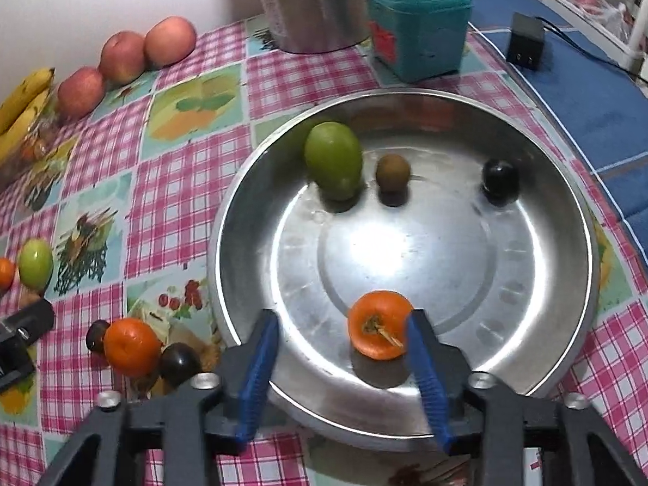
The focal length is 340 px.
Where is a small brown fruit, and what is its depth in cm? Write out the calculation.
Position in the image: (392, 172)
Endpoints: (393, 153), (393, 192)
Size in the image = 192 − 153 = 39 px
Actual size ≈ 2.6 cm
Distance = focal length × actual size ÷ size in the image = 340 × 2.6 ÷ 39 = 22.7 cm
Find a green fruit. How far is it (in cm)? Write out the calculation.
Position in the image: (334, 161)
Endpoints: (333, 121), (333, 201)
Size in the image = 201 − 121 = 80 px
Actual size ≈ 5.4 cm
Distance = focal length × actual size ÷ size in the image = 340 × 5.4 ÷ 80 = 23.0 cm
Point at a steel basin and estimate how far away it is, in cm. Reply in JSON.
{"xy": [549, 196], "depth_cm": 19.0}
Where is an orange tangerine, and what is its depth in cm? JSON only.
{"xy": [378, 324], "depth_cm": 15.8}
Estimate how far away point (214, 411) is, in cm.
6.8
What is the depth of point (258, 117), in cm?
28.3
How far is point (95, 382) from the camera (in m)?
0.185
